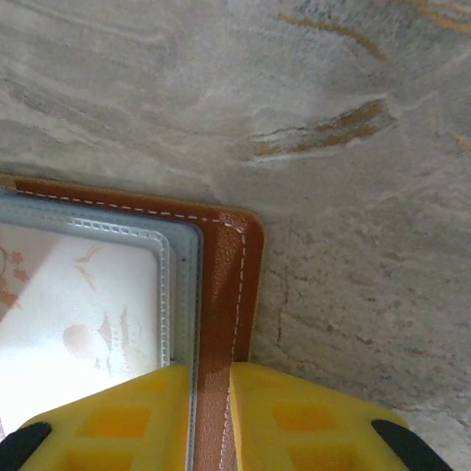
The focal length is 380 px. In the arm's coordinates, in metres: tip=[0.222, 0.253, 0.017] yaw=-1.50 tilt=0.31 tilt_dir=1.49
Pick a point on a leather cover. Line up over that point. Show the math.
Leather cover: at (232, 231)
Spot straight below the gripper: (212, 377)
Gap right in the image ≈ 0.005 m
Gap up in the image ≈ 0.039 m
Image right, in the arm's axes = (cos(yaw), sin(yaw)) = (cos(-1.50), sin(-1.50)) = (0.071, -0.997)
Image up, in the arm's axes = (-sin(yaw), cos(yaw)) = (0.997, 0.071)
Move = gap right * image right + gap up * image up = 0.005 * (0.071, -0.997) + 0.039 * (0.997, 0.071) = (0.039, -0.002) m
Target = tip + move = (0.222, 0.253) + (0.039, -0.002) = (0.261, 0.251) m
Distance to move = sqrt(0.039^2 + (-0.002)^2) = 0.039 m
Lined up before the move (within 0.02 m)? 0.039 >= 0.02, so no
